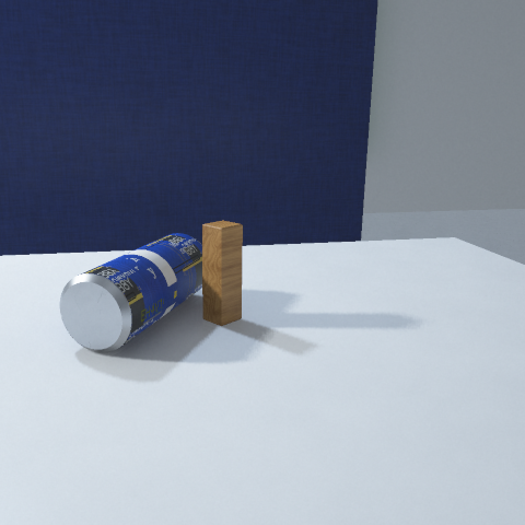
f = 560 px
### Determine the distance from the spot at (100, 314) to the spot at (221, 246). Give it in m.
Approx. 0.096 meters.

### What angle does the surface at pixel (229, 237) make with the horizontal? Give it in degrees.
Approx. 90 deg.

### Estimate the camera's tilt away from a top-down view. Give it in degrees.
Approx. 74 deg.

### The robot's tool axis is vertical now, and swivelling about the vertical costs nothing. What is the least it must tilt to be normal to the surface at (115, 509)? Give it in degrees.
Approx. 0 deg.

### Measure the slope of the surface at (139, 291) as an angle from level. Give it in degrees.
Approx. 61 deg.

